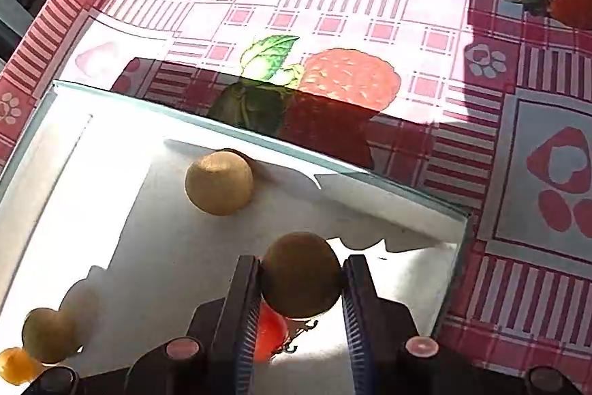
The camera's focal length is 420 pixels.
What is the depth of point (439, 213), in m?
0.117
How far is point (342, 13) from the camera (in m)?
0.200
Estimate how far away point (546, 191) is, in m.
0.139
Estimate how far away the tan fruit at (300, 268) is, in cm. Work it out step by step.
Actual size: about 2.5 cm
Edge pixels: (300, 232), (302, 318)
Apparent size = sqrt((302 - 300)^2 + (318 - 232)^2) = 86 px
Distance = focal length * actual size / apparent size = 420 * 2.5 / 86 = 12.2 cm
